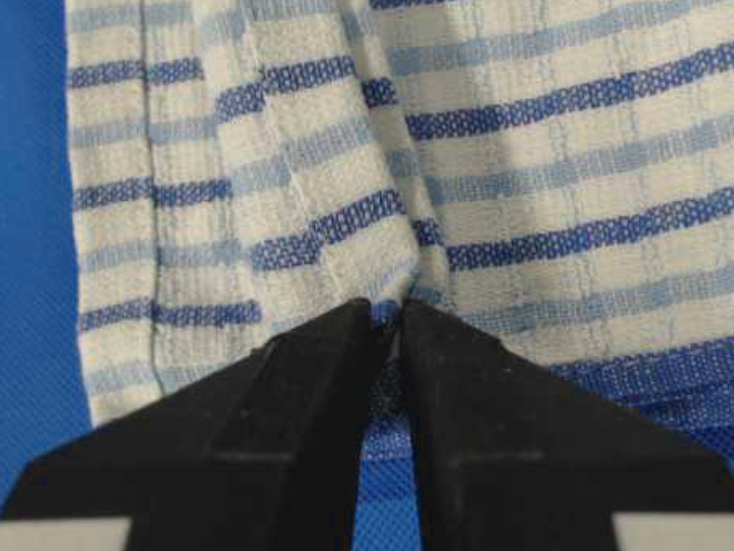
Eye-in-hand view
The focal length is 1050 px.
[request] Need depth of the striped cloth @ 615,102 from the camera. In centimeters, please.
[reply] It's roughly 19.5 centimeters from the lens.
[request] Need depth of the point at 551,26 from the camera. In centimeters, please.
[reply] It's roughly 20.2 centimeters from the lens.
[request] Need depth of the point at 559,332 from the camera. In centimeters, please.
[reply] It's roughly 18.8 centimeters from the lens.
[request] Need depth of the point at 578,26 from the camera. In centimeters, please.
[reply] It's roughly 20.0 centimeters from the lens.
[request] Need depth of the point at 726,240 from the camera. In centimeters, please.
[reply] It's roughly 18.0 centimeters from the lens.
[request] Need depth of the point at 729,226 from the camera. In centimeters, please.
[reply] It's roughly 18.0 centimeters from the lens.
